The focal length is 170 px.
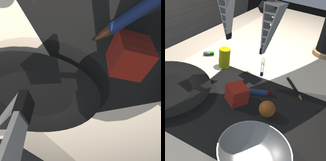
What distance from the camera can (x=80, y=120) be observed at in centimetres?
37.2

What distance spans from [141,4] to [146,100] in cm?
21.6

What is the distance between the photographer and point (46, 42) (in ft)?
0.773

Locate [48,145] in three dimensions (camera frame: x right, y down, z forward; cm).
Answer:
(-9.2, 18.8, 51.4)

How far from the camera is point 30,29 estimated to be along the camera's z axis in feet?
0.724

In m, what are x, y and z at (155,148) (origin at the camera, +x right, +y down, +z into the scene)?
(0.244, 0.221, 0.547)

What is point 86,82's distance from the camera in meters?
0.276

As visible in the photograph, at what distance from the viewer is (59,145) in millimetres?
515

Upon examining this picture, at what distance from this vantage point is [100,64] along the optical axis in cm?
26.6

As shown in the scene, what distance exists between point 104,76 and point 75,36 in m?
0.093

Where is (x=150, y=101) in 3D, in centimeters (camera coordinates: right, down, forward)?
(14.5, 4.3, 34.3)

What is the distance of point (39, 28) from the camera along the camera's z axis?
0.220 metres

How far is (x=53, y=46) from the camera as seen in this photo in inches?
9.46

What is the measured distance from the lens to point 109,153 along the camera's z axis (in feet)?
1.898
